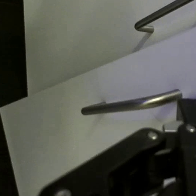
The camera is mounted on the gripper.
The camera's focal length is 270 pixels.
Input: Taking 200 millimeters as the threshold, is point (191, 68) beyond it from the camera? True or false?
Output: false
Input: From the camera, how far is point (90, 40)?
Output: 48.8 centimeters
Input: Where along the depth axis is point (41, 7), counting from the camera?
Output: 75.1 centimeters
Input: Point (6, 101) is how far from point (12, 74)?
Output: 9.1 centimeters
